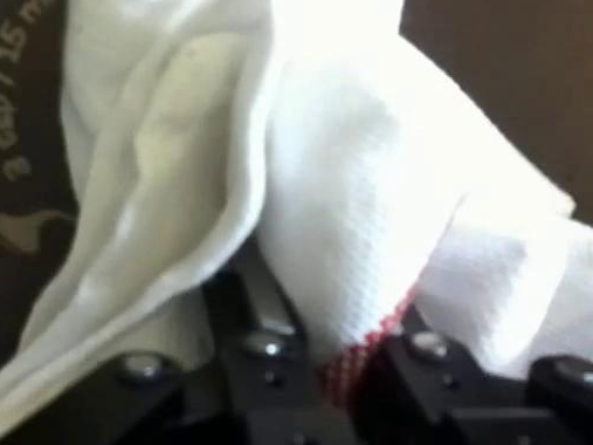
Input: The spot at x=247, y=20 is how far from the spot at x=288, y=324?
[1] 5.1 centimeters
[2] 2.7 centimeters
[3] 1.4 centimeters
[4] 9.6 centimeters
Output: [1] 5.1 centimeters
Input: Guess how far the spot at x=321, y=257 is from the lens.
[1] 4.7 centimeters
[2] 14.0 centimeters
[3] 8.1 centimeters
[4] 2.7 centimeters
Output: [2] 14.0 centimeters
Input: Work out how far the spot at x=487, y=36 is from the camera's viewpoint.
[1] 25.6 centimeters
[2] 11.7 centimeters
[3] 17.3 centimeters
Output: [3] 17.3 centimeters
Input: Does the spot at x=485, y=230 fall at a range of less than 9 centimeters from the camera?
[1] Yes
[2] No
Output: [2] No
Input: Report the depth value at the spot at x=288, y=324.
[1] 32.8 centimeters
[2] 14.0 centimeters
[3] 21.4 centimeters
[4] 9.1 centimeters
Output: [2] 14.0 centimeters
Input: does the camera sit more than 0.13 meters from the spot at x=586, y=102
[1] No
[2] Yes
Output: [2] Yes
